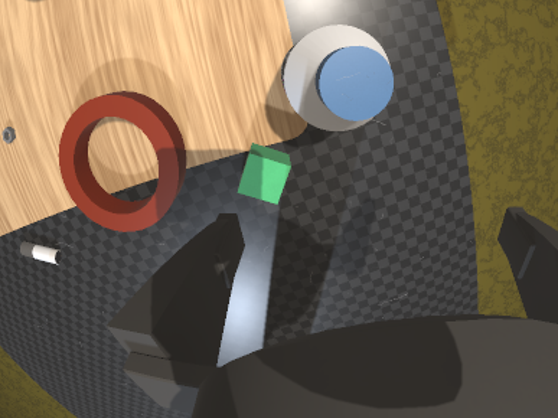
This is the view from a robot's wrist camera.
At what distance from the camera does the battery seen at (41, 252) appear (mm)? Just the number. 272
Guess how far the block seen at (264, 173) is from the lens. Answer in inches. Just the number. 8.8
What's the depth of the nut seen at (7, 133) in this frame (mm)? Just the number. 230
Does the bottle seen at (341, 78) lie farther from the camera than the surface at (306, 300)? No
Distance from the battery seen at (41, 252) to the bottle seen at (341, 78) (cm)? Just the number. 32.6
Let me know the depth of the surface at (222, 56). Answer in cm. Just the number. 21.6
